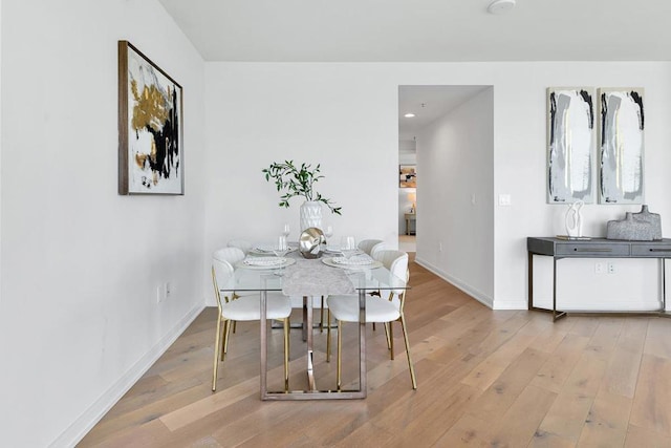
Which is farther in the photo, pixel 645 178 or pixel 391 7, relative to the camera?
pixel 645 178

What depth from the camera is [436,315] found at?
338 centimetres

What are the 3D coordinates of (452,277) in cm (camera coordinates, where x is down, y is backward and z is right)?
(72, -462, 157)

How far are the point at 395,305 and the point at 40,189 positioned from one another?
1881 mm

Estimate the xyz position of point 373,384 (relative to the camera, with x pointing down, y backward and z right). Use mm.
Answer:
(965, -2066, 230)

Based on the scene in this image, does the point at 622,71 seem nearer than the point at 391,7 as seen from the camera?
No

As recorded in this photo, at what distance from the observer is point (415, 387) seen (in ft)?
6.62

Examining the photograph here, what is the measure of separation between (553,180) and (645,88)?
1363 mm

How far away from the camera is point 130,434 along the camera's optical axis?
63.6 inches

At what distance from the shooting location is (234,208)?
360 cm

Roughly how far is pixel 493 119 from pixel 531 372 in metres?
2.51

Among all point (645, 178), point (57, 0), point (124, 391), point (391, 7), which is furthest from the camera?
point (645, 178)

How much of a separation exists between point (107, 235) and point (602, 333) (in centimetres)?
379

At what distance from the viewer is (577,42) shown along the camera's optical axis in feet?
10.2

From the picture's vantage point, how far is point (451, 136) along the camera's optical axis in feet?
15.5

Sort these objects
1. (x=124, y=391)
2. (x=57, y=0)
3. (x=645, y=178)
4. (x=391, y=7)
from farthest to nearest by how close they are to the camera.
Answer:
(x=645, y=178)
(x=391, y=7)
(x=124, y=391)
(x=57, y=0)

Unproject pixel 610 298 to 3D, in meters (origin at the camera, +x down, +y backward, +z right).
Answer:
(0.77, -3.56, 2.85)

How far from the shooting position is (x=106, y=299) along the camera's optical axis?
1.84m

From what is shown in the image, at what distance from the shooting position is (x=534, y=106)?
355cm

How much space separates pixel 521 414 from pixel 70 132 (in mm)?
2602

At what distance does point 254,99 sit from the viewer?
3578mm

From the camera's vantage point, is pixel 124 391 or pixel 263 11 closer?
pixel 124 391

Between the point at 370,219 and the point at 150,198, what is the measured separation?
208cm
